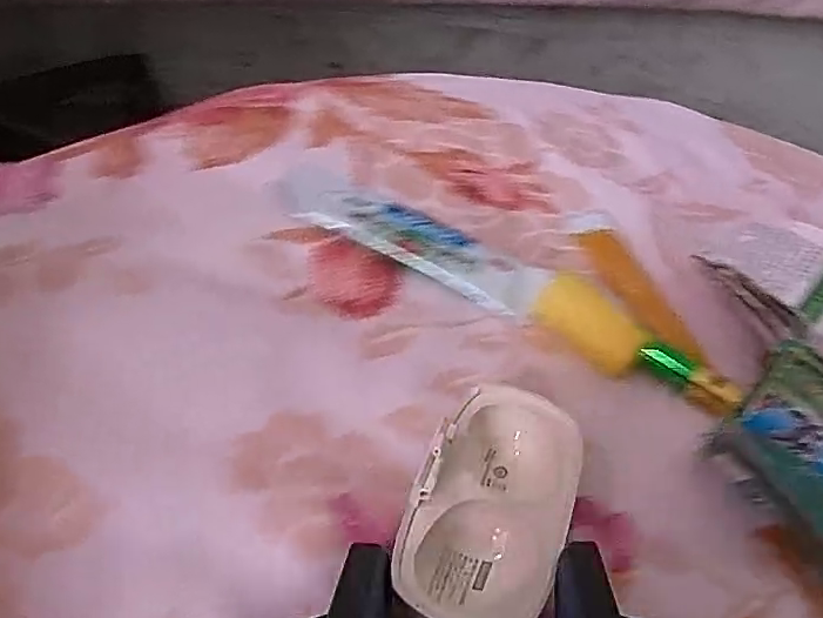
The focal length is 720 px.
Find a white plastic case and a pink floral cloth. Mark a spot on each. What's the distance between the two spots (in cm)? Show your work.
White plastic case: pixel (490, 524), depth ≈ 12.5 cm
Pink floral cloth: pixel (51, 412), depth ≈ 12.1 cm
Difference across the image ≈ 8.5 cm
Depth difference = 12.5 − 12.1 = 0.4 cm
Distance = √(difference across the image² + depth difference²) = √(8.5² + 0.4²) = 8.5 cm
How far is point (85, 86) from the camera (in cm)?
87.4
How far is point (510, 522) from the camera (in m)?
0.126
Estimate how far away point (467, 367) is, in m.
0.163
